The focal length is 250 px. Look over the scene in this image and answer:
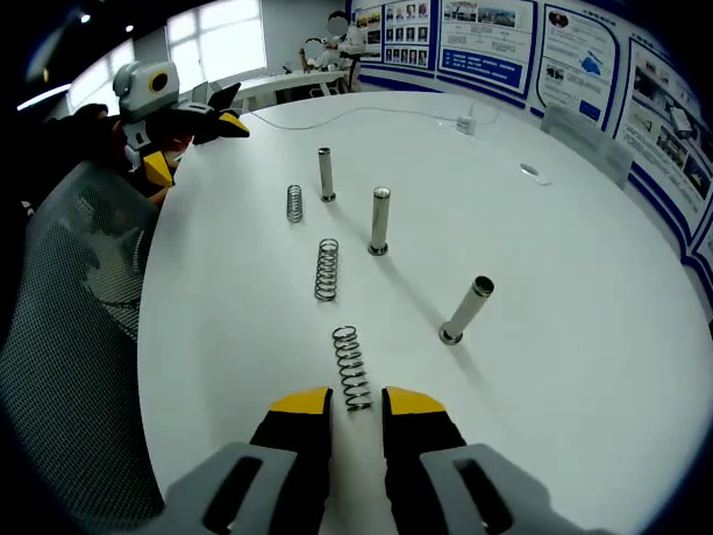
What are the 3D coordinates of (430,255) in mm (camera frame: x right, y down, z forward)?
(63, -11, 202)

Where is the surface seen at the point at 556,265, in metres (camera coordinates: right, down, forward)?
(0.210, -0.003, 0.195)

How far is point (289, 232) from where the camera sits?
22.3 cm

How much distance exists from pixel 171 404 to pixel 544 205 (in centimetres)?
46.8

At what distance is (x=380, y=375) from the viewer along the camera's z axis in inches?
5.45

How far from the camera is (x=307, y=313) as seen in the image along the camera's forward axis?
167 mm

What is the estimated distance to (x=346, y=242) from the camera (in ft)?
0.70

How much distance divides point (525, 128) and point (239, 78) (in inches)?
172.74

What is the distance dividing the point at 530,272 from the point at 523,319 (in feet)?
0.19

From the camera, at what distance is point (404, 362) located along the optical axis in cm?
14.4

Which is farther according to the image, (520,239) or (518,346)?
(520,239)

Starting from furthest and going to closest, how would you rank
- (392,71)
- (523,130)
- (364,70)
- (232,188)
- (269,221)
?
1. (364,70)
2. (392,71)
3. (523,130)
4. (232,188)
5. (269,221)

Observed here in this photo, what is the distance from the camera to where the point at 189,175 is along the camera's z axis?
0.34 meters

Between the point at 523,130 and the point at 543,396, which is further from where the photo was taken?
the point at 523,130

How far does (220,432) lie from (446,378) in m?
0.15

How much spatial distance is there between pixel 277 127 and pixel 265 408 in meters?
0.51

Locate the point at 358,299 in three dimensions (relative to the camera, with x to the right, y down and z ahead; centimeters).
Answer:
(0.2, 2.3, 17.5)

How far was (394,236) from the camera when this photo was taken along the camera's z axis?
0.713ft

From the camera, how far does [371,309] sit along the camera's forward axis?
169 millimetres

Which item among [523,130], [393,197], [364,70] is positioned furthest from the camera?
[364,70]

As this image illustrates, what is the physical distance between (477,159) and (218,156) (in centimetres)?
46.3

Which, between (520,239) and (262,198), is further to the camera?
(262,198)

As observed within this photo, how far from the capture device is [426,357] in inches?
5.71
